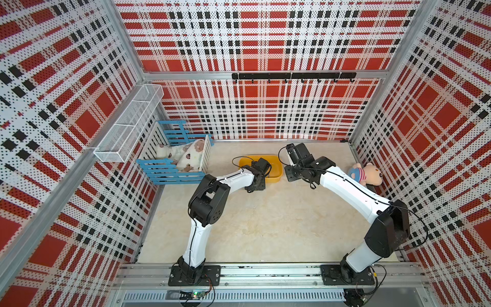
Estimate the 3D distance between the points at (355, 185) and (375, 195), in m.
0.050
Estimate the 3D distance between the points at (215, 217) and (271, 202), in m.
0.462
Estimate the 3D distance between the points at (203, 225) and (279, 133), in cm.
86.4
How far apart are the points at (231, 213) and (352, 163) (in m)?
0.782
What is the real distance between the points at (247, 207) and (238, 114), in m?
0.552
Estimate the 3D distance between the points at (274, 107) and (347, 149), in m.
0.545
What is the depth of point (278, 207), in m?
0.954
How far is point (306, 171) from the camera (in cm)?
59.2
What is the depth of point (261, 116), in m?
1.158
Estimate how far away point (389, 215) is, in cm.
49.3
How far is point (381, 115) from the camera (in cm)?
100.3
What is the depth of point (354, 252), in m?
0.603
